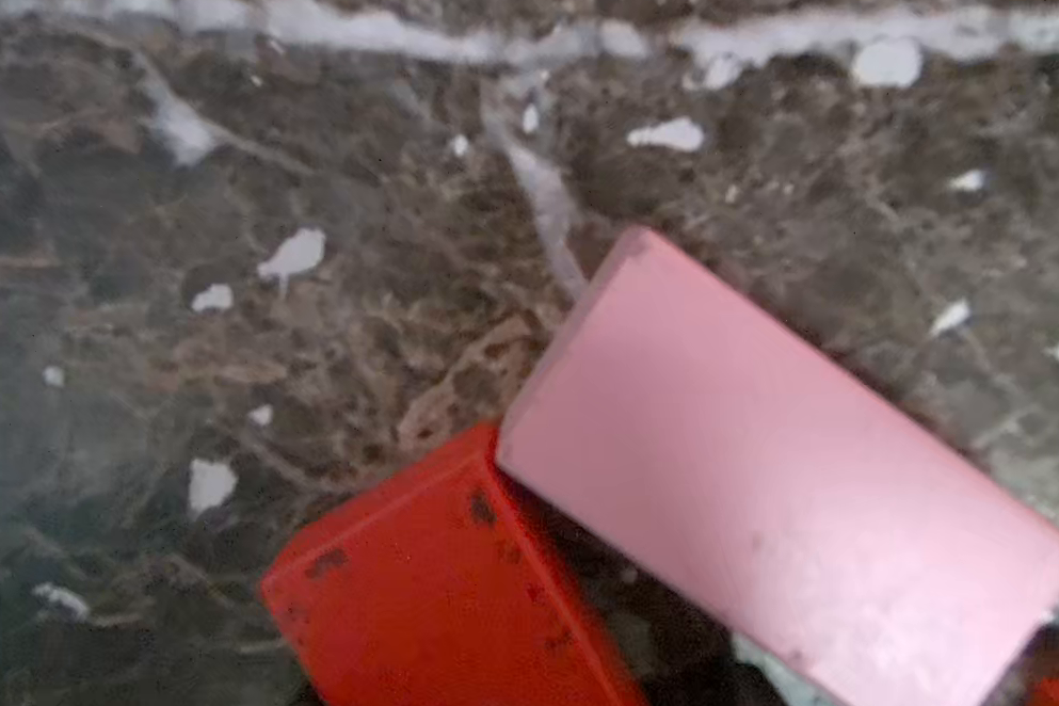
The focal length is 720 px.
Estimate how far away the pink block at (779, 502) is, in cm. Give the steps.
True size ≈ 2.8 cm
Opposite edges: (704, 606), (864, 386)
Apparent size = √((864 − 704)² + (606 − 386)²) = 272 px
Distance from the camera = focal length × true size / apparent size = 720 × 2.8 / 272 = 7.4 cm
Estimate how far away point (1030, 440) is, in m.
0.092
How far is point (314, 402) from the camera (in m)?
0.093
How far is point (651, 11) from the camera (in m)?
0.087
